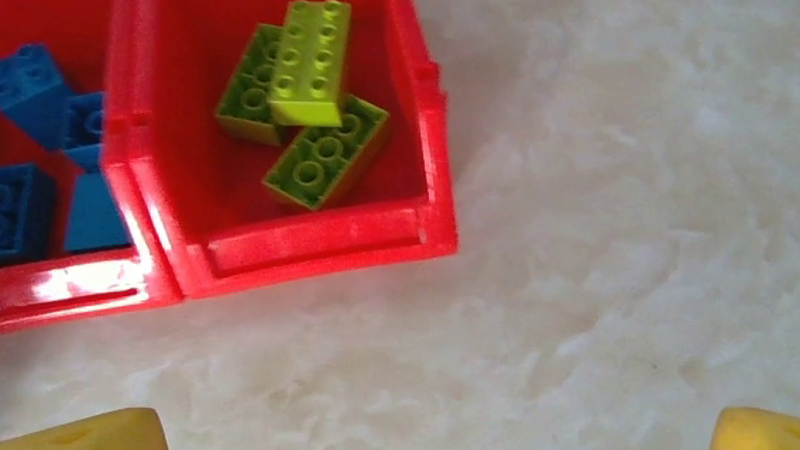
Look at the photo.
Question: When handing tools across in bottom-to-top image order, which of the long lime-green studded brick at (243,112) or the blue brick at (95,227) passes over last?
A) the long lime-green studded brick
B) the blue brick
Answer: A

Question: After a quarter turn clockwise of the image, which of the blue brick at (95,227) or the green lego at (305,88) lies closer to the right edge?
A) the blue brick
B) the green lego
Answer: B

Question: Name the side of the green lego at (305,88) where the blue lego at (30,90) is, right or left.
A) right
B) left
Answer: B

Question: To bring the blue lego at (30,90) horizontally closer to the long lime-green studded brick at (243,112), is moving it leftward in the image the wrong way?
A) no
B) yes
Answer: B

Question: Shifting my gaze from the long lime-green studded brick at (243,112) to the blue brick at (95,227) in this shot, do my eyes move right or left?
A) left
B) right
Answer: A

